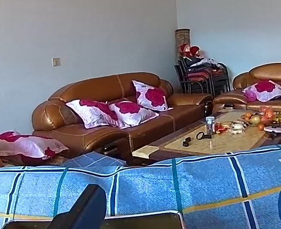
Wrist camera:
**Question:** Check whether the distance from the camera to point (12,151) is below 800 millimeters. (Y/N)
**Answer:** N.

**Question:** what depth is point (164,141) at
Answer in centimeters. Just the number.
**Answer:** 176.7

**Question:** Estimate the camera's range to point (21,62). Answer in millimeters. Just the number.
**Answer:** 2455

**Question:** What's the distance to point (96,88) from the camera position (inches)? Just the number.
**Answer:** 114.3

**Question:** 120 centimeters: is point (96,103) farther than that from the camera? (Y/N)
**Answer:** Y.

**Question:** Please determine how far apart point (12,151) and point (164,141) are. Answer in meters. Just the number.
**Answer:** 0.993

